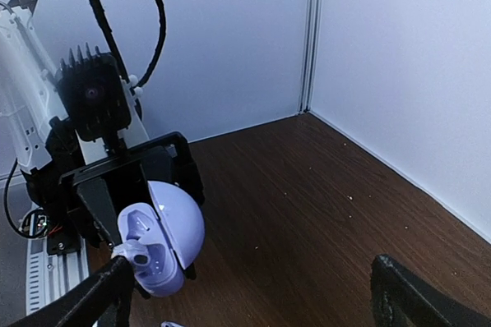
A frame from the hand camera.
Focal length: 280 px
the earbud at [134, 253] distance from fingertips - 0.05 m
the case at [167, 228] lateral position vs fingertips - left 0.04 m
fingertips to the case at [167, 228] along approach axis - 0.02 m
